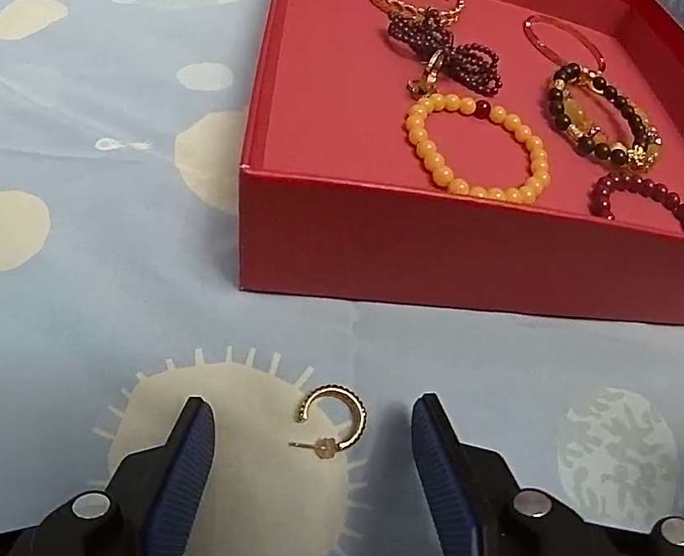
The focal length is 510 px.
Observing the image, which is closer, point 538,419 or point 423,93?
point 538,419

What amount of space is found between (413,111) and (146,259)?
0.12m

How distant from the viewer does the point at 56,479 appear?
10.6cm

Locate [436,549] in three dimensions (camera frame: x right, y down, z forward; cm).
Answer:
(2.5, 6.9, 11.6)

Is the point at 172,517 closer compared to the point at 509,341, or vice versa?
the point at 172,517

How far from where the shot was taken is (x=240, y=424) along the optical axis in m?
0.12

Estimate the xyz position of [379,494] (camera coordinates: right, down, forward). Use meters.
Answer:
(0.010, 0.055, 0.122)

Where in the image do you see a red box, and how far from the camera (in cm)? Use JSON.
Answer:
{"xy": [476, 265], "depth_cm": 13.4}

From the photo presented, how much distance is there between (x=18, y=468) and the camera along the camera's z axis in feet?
0.34

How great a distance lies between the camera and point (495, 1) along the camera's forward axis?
0.949 feet

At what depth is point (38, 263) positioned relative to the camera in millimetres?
137

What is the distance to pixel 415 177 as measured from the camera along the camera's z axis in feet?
0.60

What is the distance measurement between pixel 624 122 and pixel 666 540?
0.788 ft

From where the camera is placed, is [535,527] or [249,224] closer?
[535,527]

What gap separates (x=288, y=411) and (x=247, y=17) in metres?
0.20

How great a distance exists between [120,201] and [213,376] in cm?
6.8

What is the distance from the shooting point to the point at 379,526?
117mm

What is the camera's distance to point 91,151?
16.4 centimetres

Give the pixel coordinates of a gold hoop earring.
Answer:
(359, 414)
